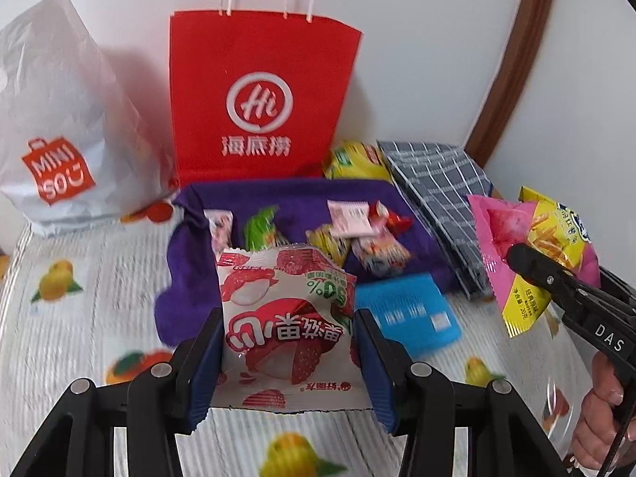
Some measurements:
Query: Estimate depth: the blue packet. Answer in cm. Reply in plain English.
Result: Around 26.2 centimetres.
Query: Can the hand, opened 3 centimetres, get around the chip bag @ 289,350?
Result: Nope
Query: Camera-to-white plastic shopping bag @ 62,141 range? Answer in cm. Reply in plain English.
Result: I'd estimate 23.7 centimetres.
